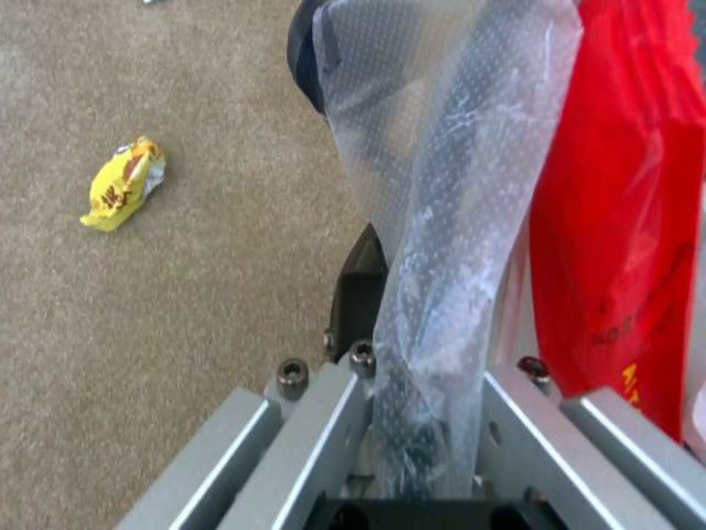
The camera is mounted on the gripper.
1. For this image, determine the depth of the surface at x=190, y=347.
0.365 m
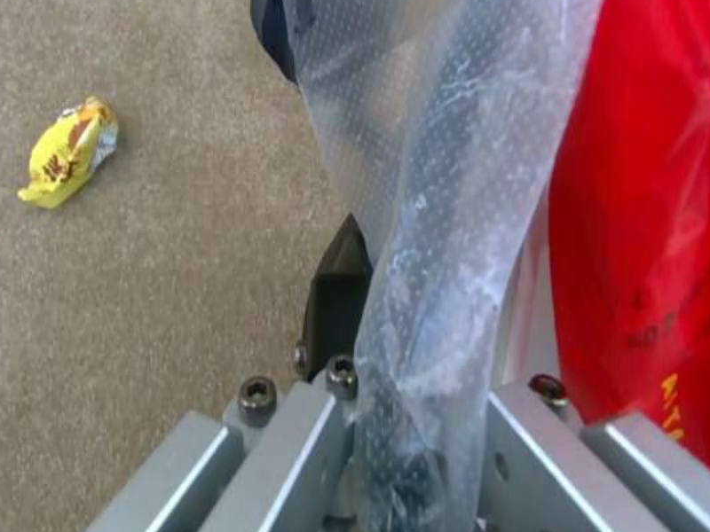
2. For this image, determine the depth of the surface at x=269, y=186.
0.433 m
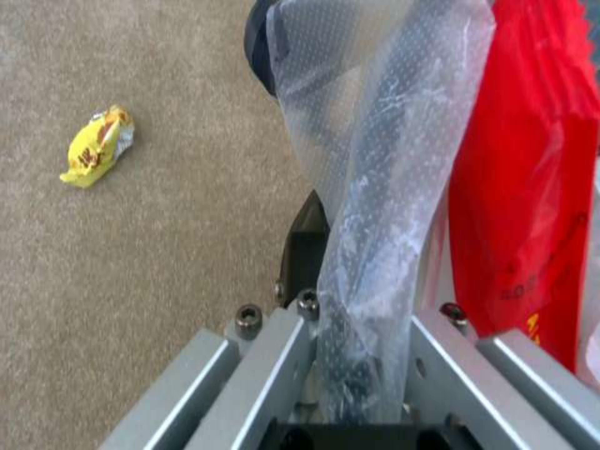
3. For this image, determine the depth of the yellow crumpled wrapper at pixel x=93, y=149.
0.385 m
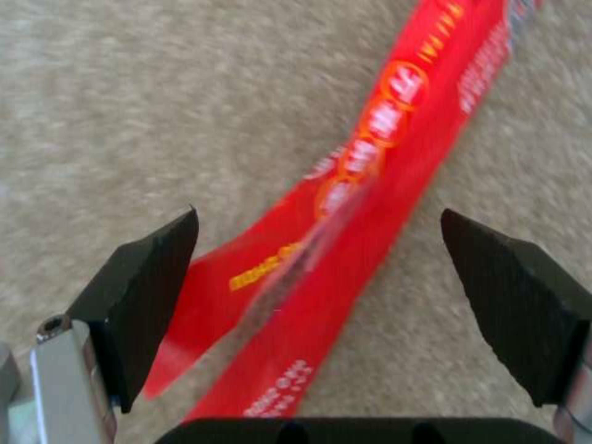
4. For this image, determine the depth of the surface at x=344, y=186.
0.139 m
